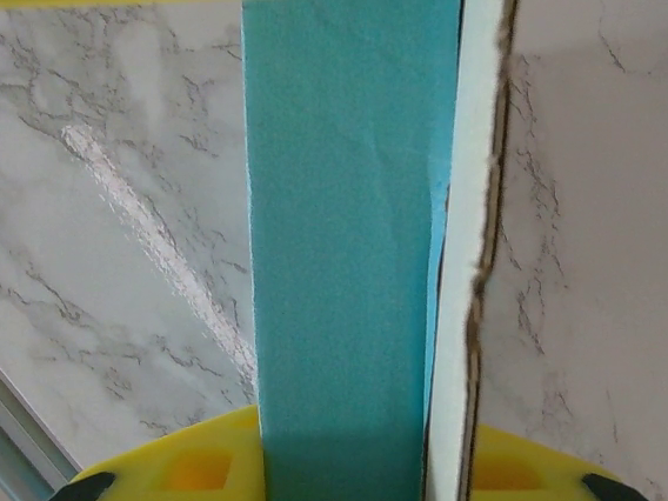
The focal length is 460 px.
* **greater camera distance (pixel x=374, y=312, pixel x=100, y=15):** Pixel x=100, y=15
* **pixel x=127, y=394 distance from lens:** 8.4 inches
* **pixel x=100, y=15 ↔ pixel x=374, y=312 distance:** 7.5 inches
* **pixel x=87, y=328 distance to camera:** 8.3 inches
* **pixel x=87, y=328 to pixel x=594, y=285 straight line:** 8.8 inches
